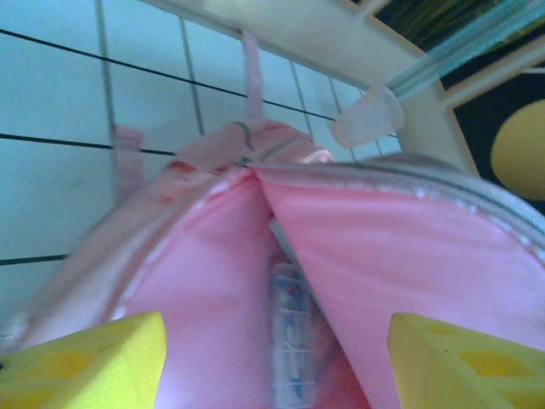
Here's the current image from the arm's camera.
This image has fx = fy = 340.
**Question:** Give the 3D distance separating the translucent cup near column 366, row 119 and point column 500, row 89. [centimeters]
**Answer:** Roughly 34 centimeters

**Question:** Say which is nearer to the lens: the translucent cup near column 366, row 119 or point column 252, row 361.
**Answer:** Point column 252, row 361

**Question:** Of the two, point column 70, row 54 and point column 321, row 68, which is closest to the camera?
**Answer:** Point column 70, row 54

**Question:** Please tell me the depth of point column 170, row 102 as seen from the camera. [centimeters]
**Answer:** Roughly 38 centimeters

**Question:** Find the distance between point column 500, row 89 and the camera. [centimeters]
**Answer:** Roughly 64 centimeters

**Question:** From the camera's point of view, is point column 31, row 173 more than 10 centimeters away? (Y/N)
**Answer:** Y

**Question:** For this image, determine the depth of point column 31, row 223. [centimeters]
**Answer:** Roughly 25 centimeters

